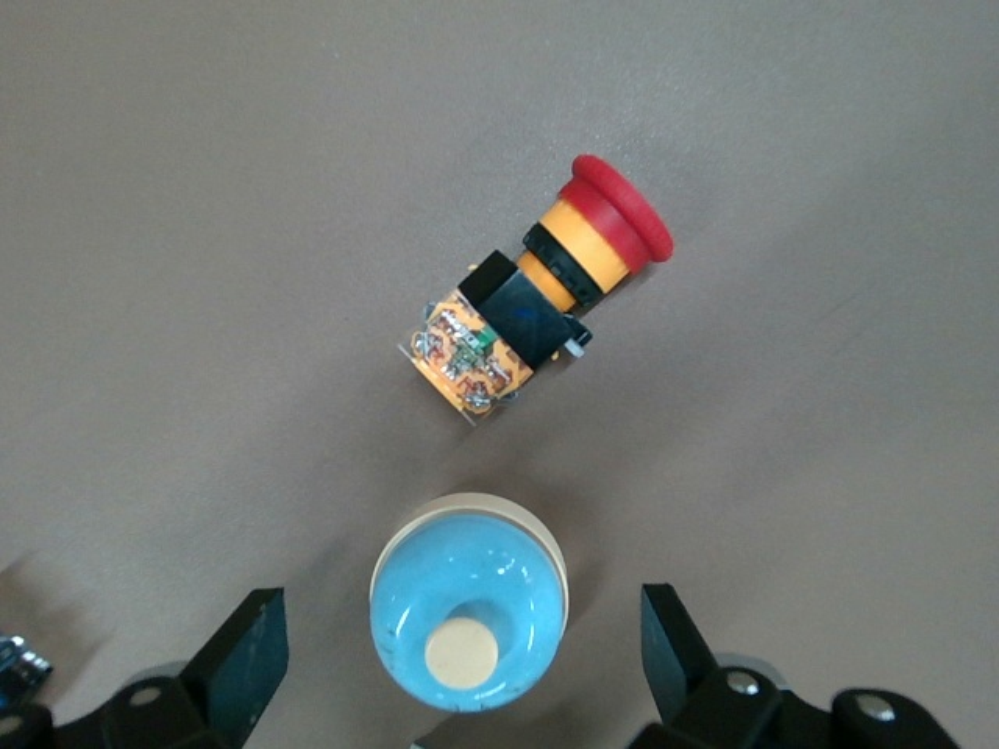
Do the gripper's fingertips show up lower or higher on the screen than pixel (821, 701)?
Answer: In the image, the gripper's fingertips appear higher than pixel (821, 701).
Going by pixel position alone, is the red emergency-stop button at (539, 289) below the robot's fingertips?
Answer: No.
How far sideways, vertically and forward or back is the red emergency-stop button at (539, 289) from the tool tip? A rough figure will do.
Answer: 21 millimeters right, 83 millimeters up and 12 millimeters forward to reach the red emergency-stop button at (539, 289).
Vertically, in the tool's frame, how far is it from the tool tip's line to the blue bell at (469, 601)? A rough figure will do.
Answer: Roughly 4 millimeters down.
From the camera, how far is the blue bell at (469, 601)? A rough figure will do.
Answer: The depth is 170 millimeters.
